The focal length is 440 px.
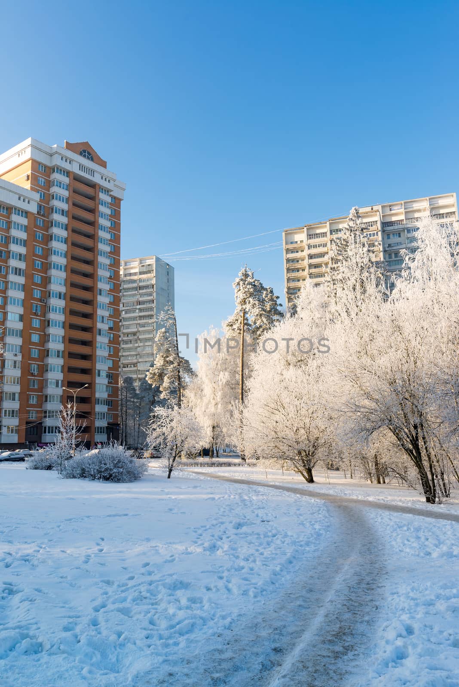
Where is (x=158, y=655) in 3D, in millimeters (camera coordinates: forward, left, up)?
(4703, 759, -3345)

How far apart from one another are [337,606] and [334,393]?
14.5m

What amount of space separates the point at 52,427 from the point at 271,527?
57.3 metres

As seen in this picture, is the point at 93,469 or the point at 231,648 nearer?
the point at 231,648

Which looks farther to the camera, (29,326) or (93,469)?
(29,326)

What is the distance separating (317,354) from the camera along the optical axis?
29.3m

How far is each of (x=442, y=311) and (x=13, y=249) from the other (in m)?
61.5

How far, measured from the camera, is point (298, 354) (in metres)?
31.9

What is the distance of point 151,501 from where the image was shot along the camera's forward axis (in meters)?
15.0

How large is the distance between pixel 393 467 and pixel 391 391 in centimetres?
760

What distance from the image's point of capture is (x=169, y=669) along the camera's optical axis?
443 centimetres

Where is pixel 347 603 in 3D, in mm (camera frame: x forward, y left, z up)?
(6336, -1699, -3768)

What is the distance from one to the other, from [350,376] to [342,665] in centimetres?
1525

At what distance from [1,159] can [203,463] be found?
62.8 meters

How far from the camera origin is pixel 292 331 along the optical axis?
33.3m

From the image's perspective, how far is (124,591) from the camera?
6.33m

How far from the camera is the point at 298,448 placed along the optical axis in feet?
84.6

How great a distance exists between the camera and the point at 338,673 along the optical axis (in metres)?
4.38

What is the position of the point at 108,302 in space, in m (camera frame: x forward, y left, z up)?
(75.44, 20.75, 7.06)

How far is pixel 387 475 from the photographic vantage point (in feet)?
80.6

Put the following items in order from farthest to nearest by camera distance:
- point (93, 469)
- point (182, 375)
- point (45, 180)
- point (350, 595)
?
point (45, 180) → point (182, 375) → point (93, 469) → point (350, 595)

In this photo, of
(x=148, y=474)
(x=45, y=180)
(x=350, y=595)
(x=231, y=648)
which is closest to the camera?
(x=231, y=648)

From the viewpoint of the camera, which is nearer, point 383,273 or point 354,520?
point 354,520
